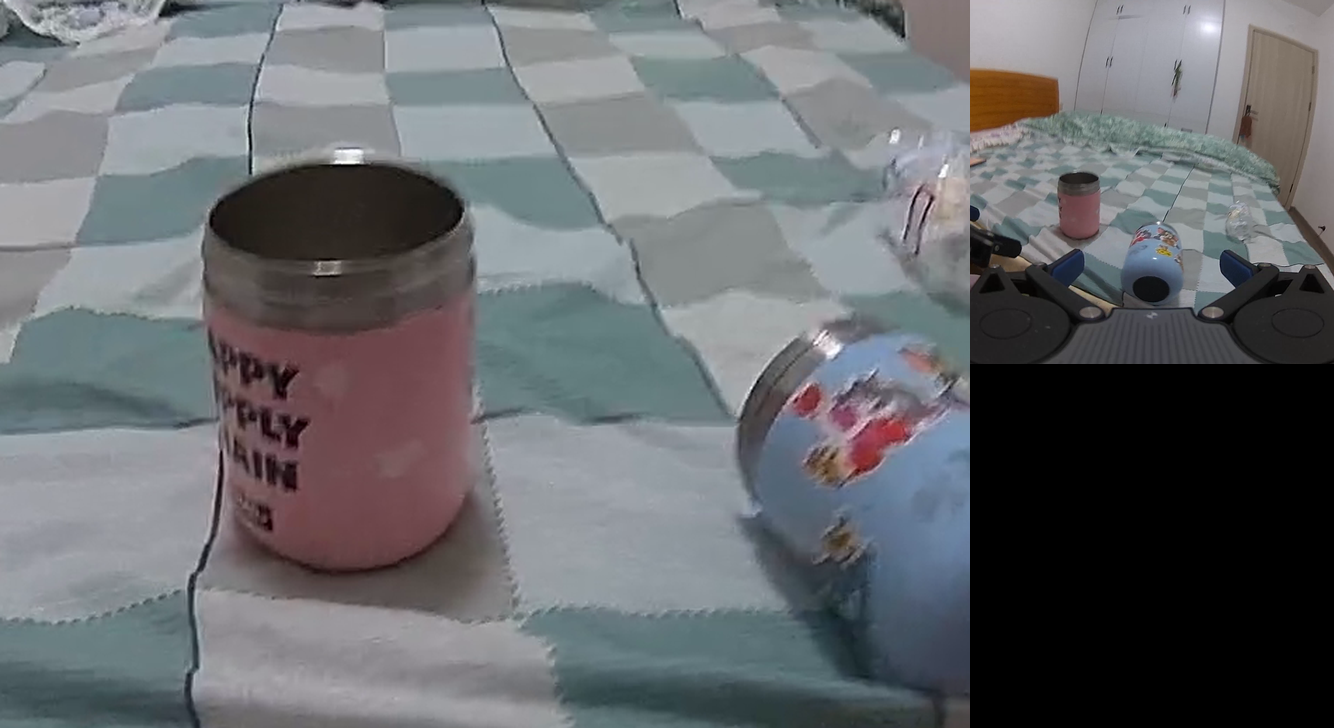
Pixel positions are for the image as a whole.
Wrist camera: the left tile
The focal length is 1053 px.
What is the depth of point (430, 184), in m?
0.30
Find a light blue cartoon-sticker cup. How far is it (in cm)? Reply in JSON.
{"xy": [936, 503], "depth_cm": 25.3}
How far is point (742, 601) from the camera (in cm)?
31.4
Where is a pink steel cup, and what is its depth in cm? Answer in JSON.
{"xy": [341, 377], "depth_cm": 28.0}
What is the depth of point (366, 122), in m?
0.67
